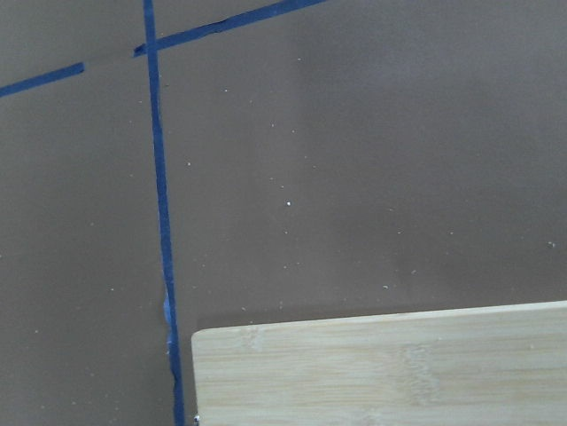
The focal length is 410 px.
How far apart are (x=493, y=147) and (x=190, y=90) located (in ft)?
0.781

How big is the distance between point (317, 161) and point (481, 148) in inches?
4.44

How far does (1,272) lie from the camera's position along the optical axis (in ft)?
1.306

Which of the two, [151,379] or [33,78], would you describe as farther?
[33,78]

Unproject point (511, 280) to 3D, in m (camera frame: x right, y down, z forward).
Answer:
(0.148, 0.044, 0.267)

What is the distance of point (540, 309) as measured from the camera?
0.817ft

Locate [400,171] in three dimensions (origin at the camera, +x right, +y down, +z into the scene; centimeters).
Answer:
(8.3, -2.8, 29.1)

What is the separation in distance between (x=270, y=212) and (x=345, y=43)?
0.456ft

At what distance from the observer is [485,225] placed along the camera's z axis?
27.3 cm

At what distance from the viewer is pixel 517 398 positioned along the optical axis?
0.819 feet

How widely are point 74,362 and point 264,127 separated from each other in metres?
0.269

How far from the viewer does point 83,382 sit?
1.190 ft

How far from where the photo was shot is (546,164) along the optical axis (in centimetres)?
26.4

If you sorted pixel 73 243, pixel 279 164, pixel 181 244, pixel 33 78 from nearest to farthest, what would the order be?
pixel 279 164 → pixel 181 244 → pixel 73 243 → pixel 33 78

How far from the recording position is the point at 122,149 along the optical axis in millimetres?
362

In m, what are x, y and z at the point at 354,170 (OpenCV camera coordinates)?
(0.052, -0.030, 0.301)

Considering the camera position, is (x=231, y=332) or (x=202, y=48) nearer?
(x=231, y=332)

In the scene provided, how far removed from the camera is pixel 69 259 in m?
0.374

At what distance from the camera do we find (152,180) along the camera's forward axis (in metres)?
0.351

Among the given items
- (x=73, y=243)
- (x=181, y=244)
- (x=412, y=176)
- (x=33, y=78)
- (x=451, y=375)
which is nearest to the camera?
(x=451, y=375)

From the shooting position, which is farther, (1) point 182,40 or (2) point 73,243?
(2) point 73,243

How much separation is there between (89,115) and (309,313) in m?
0.265

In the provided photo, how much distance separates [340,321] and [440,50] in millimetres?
202
